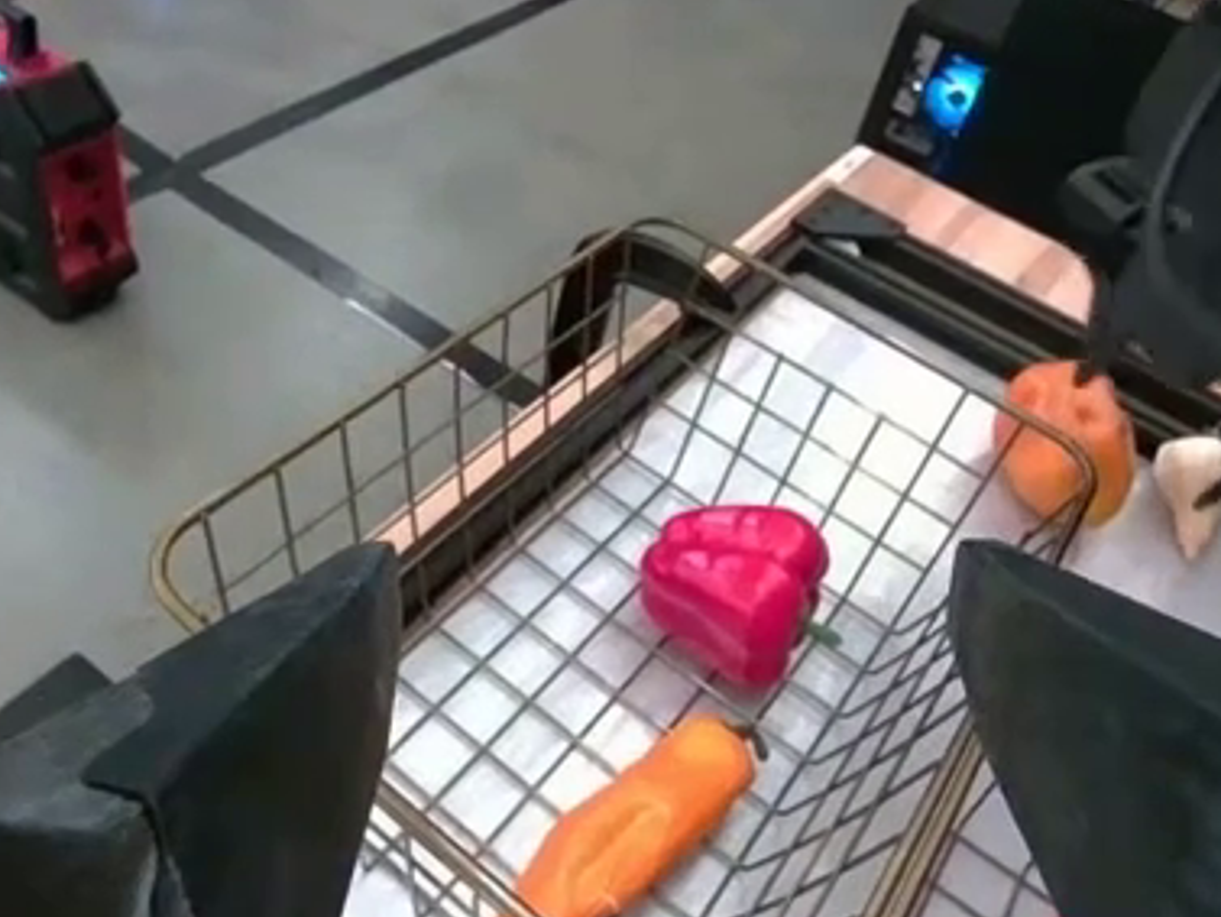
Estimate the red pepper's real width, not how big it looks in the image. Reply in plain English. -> My estimate is 7.2 centimetres.
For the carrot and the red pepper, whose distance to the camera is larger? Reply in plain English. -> The red pepper, by depth.
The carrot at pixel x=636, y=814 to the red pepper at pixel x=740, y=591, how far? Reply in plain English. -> That's roughly 10.1 centimetres.
